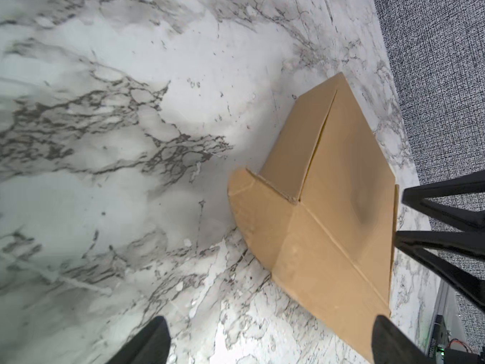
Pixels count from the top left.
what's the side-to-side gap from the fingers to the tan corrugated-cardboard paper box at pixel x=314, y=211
3 centimeters to the right

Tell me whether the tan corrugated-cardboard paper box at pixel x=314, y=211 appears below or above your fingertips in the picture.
Above

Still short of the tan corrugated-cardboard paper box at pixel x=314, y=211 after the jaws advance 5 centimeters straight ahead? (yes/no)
Yes

